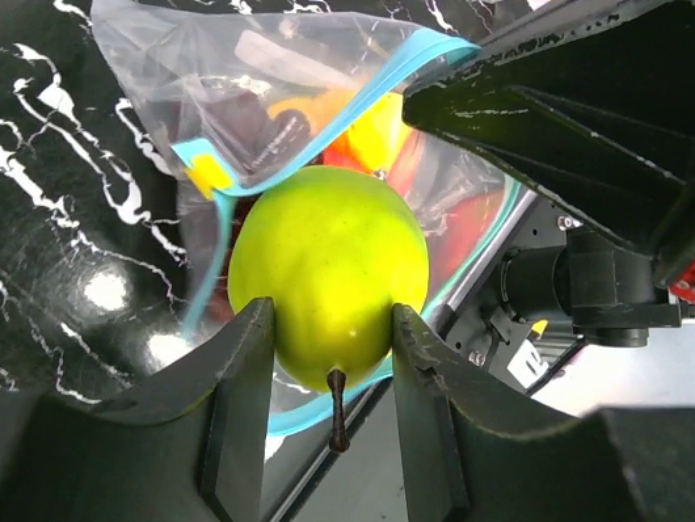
Query: Depth of the point at (559, 87) from the viewer, in inches? Digits only.
Result: 4.9
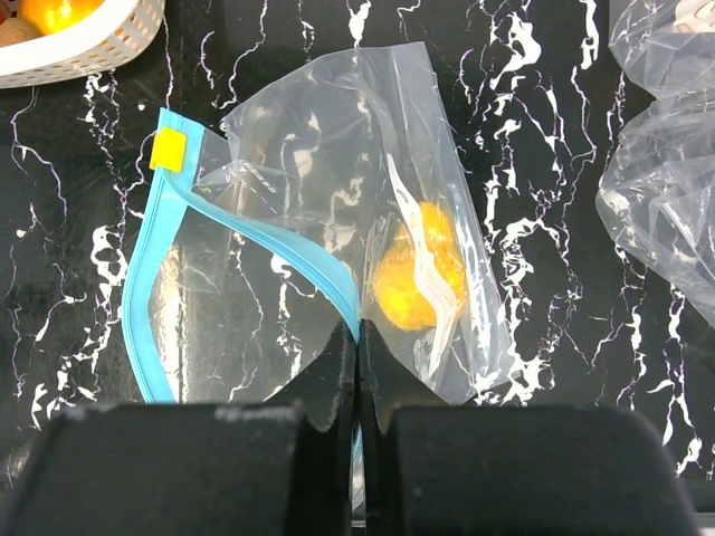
Query: Depth of the point at (675, 188) from the viewer, in inches? Digits only.
Result: 10.1
